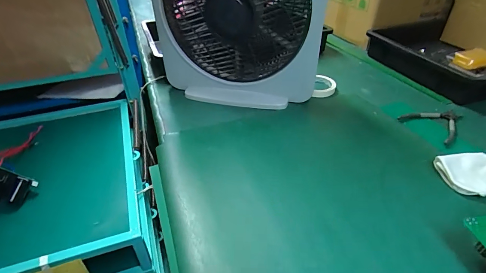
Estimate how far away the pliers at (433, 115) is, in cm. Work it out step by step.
Edge pixels: (399, 116), (452, 143)
Actual size parallel to the image plane: about 13.0 cm
Size in the image = sqrt((452 - 399)^2 + (143 - 116)^2) = 59 px
Focal length: about 290 px
Distance from the camera = focal length * actual size / size in the image = 290 * 13.0 / 59 = 63.9 cm
